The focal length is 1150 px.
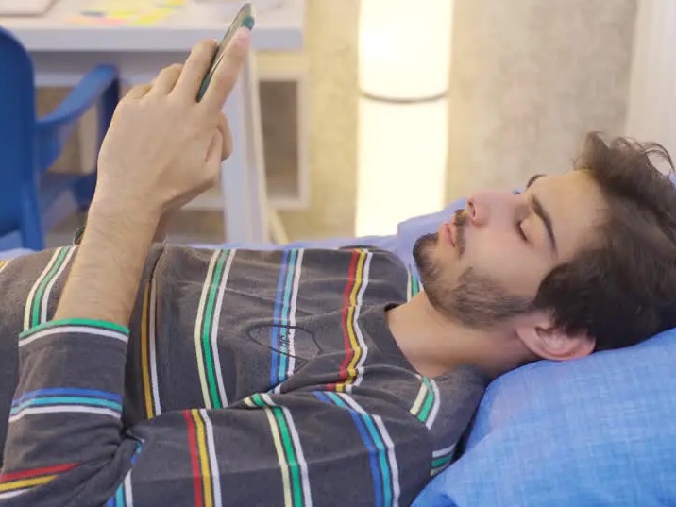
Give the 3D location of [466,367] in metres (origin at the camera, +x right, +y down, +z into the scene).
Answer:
(0.14, 0.12, 1.24)

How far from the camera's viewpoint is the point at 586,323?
3.92ft

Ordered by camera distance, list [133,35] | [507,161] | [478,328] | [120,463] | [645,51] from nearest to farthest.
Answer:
[120,463], [478,328], [133,35], [645,51], [507,161]

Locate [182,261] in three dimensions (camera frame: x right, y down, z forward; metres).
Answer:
(-0.18, 0.01, 1.30)

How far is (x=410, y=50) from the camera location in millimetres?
2429

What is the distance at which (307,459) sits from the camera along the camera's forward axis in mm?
1052

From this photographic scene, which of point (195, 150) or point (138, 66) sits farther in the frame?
point (138, 66)

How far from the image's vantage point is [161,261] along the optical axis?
127 cm

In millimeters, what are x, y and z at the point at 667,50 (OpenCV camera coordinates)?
(606, -375, 2176)

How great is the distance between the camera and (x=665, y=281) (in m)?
1.18

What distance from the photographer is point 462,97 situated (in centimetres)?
277

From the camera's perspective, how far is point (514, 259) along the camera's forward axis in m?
1.20

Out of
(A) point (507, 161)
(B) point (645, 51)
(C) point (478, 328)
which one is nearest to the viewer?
(C) point (478, 328)

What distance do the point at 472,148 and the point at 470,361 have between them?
162cm

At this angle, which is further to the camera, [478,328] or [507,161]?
[507,161]

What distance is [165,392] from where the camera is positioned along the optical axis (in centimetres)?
118

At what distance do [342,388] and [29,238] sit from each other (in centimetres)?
87

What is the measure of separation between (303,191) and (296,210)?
0.24 meters

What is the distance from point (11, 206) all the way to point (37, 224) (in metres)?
0.05

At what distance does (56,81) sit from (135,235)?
41.5 inches

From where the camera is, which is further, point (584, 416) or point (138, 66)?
point (138, 66)

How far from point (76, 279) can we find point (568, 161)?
1.92m

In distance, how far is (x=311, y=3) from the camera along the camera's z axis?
2.66 meters
